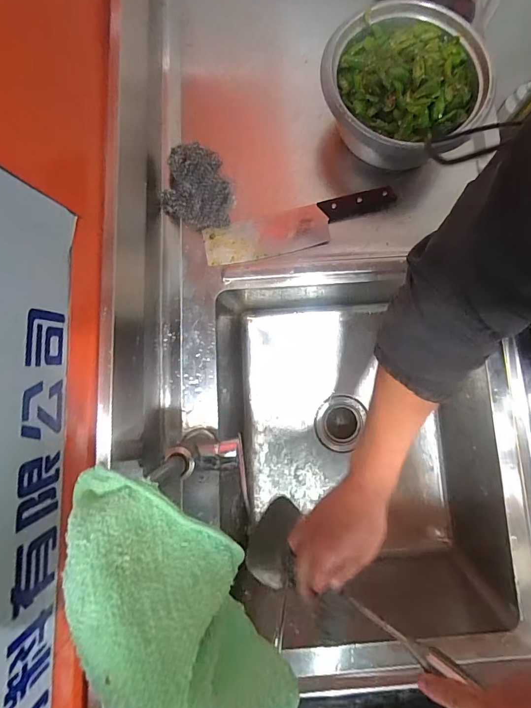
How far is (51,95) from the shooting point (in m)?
1.006

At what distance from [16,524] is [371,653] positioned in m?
0.468

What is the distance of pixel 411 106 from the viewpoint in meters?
0.468

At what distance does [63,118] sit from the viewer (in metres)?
1.061

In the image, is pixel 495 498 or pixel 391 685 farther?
pixel 495 498

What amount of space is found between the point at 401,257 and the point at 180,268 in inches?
13.69

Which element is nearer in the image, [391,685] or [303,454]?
[391,685]

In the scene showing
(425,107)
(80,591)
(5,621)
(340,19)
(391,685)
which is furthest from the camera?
(340,19)

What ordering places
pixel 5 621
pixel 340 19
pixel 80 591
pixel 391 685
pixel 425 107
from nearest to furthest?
pixel 80 591
pixel 5 621
pixel 425 107
pixel 391 685
pixel 340 19

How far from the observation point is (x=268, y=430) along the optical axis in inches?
32.89

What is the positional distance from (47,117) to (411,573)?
1.399 meters

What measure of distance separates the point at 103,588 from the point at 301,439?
0.587m

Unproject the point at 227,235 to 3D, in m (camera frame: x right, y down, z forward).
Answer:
(-0.057, -0.192, 0.602)

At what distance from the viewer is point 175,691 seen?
0.833ft

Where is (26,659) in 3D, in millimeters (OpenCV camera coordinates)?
(-202, 259, 407)

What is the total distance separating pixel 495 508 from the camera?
2.524 feet

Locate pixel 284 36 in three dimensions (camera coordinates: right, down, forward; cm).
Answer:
(4.3, -70.7, 76.4)

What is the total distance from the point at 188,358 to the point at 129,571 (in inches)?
13.45

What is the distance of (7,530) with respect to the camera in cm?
37.7

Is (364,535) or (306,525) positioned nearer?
(364,535)

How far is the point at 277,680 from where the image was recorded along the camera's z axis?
0.306 meters

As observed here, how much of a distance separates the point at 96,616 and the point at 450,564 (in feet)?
2.263

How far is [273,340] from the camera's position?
0.844 metres
